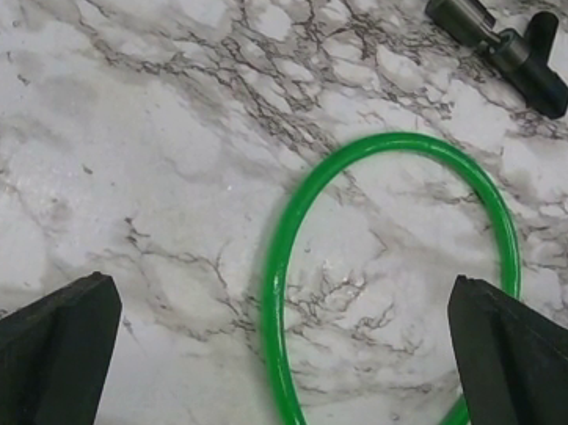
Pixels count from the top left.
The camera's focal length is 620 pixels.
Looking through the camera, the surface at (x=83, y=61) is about 32.5 cm away.
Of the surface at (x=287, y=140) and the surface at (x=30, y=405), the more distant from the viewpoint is the surface at (x=287, y=140).
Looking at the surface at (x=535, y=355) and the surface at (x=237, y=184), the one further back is the surface at (x=237, y=184).
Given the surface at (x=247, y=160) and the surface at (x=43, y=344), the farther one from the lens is the surface at (x=247, y=160).
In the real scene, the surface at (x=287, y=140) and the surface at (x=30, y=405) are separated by 27.6 cm, point to point.
